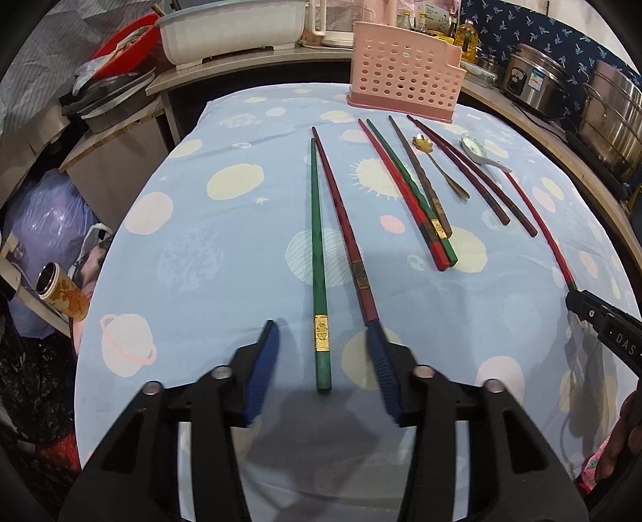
[INFO] lens-to-pixel (202, 321) distance: 13 centimeters
[INFO] depth reading for pixel (264, 412): 10 centimeters
[INFO] pixel (247, 73) z-depth: 46 centimeters
[INFO] foreground pick, pixel (133, 341) vs pixel (206, 151): pixel (133, 341)
[INFO] true distance pixel (297, 50) to pixel (206, 151): 50 centimeters
[INFO] estimated 3D distance, pixel (264, 412) to pixel (247, 73): 66 centimeters
